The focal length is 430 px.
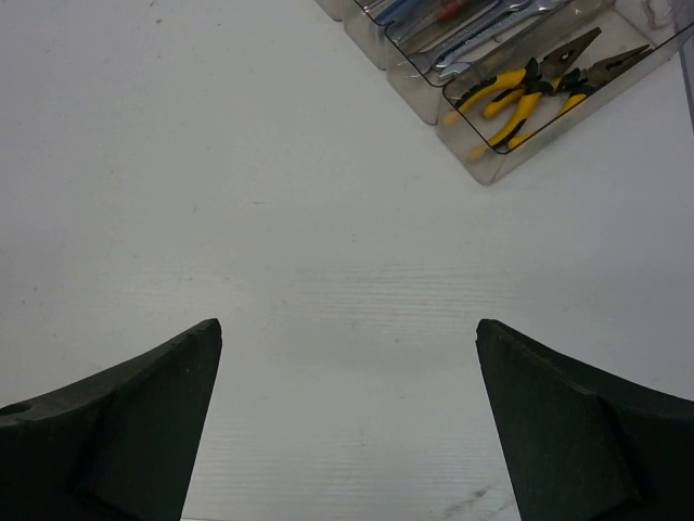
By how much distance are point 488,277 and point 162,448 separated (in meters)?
0.311

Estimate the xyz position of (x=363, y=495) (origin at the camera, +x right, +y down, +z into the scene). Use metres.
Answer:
(0.009, 0.183, 0.335)

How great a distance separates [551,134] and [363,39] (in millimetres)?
204

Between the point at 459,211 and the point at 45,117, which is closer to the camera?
the point at 459,211

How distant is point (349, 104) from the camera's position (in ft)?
1.371

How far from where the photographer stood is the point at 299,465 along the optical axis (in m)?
0.344

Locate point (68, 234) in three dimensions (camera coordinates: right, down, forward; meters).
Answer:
(-0.276, -0.028, 0.411)

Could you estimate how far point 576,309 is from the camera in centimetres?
35.3

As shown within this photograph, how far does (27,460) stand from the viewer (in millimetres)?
61

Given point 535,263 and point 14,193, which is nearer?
point 535,263

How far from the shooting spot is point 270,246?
39.0 centimetres

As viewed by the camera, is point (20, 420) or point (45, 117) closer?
point (20, 420)

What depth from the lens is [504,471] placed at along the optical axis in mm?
329

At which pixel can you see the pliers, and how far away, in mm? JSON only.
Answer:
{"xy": [528, 91], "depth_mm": 390}

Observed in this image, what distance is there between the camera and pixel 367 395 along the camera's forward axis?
0.352m

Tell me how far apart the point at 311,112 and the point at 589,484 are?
39.8 centimetres

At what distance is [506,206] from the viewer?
14.91 inches

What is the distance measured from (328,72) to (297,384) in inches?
11.97
